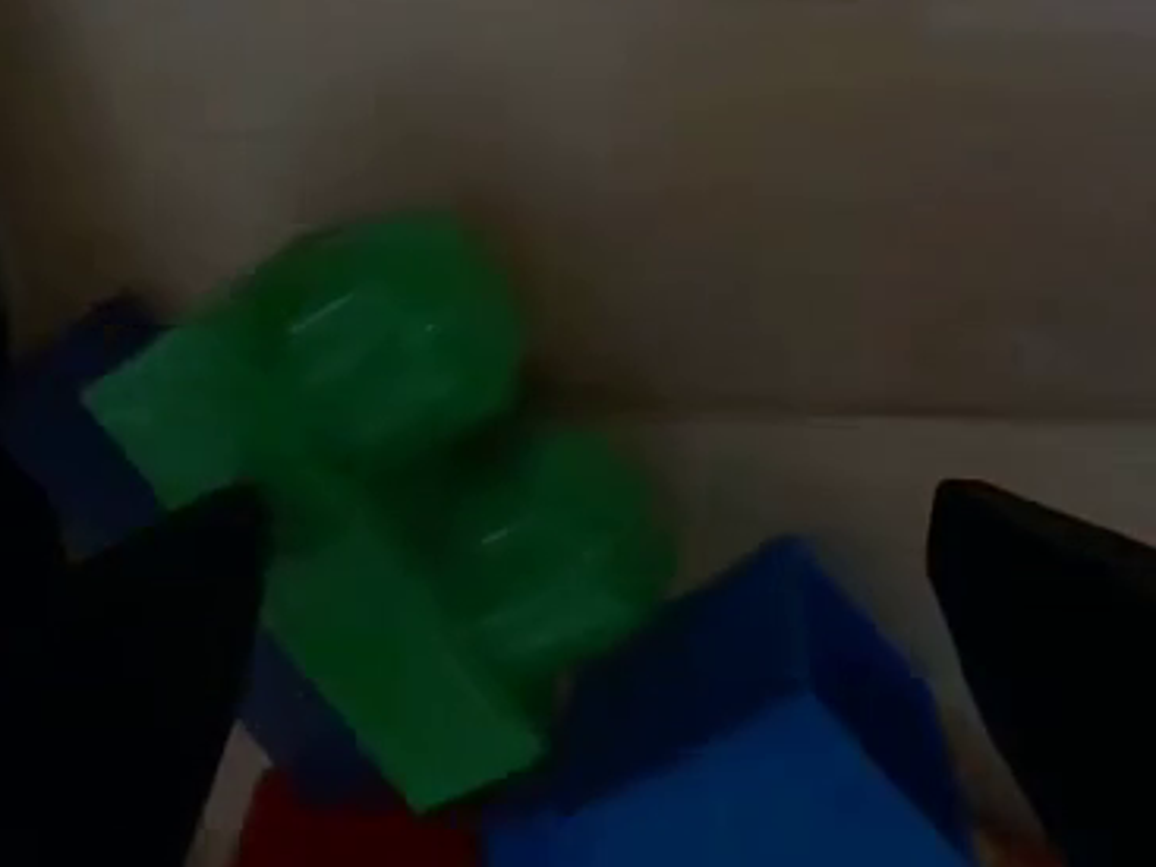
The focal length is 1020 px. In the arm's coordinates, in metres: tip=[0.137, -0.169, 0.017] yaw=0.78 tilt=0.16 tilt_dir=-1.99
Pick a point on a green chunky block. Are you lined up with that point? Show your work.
Green chunky block: pixel (398, 496)
Where the gripper would land: (614, 475)
Offset right in the picture ≈ -0.025 m
Offset up in the picture ≈ -0.002 m
Picture right, in the arm's axes = (cos(yaw), sin(yaw)) = (cos(0.78), sin(0.78)) = (0.711, 0.703)
Picture up, in the arm's axes = (-sin(yaw), cos(yaw)) = (-0.703, 0.711)
Move = offset right × picture right + offset up × picture up = -0.025 × (0.711, 0.703) + (-0.002) × (-0.703, 0.711) = (-0.016, -0.019) m
Goal = tip + move = (0.137, -0.169) + (-0.016, -0.019) = (0.121, -0.188) m
Length of the move = √((-0.016)² + (-0.019)²) = 0.025 m
Lined up (within 0.02 m)? 0.025 ≥ 0.02, so no
